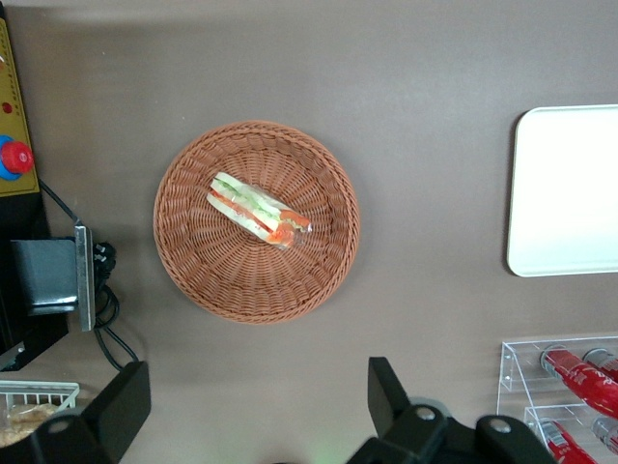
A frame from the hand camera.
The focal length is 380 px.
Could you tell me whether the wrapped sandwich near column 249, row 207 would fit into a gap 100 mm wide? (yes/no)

yes

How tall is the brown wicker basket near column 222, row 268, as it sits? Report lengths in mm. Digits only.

54

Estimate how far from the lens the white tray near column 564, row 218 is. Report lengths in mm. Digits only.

602

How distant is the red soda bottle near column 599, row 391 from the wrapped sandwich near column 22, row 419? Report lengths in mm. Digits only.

876

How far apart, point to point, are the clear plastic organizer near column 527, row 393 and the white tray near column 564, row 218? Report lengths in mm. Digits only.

313

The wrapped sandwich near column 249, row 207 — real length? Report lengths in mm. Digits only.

151

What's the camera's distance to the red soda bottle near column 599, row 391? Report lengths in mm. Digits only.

516

